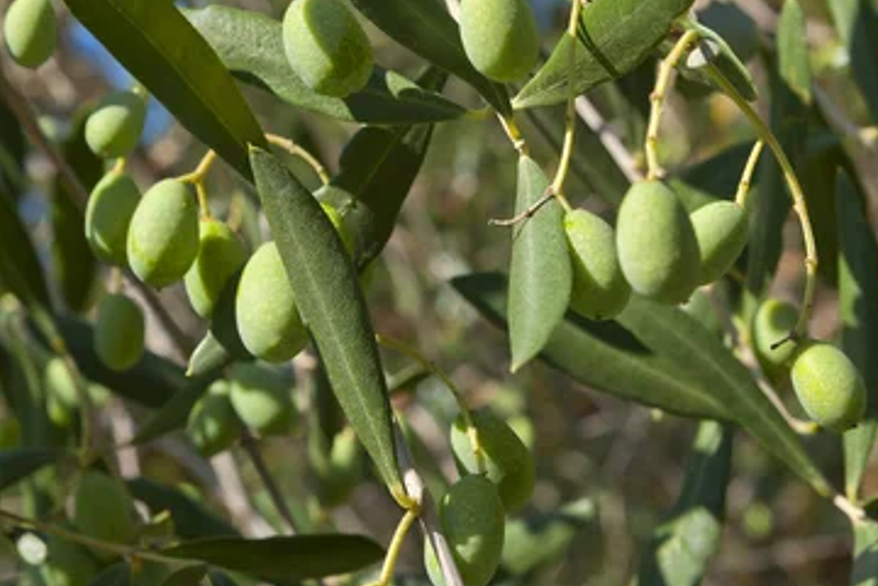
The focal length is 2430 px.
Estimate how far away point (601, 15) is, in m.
0.402
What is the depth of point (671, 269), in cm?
38.3
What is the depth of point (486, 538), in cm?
40.3
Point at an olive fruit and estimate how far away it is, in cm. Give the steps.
Location: (657, 242)
Opposite edges: (640, 181), (671, 301)
Size in pixels = √((671 − 640)² + (301 − 181)²) = 124 px
Real size ≈ 2.0 cm
Distance = focal length × real size ÷ size in pixels = 2430 × 2.0 ÷ 124 = 39.2 cm
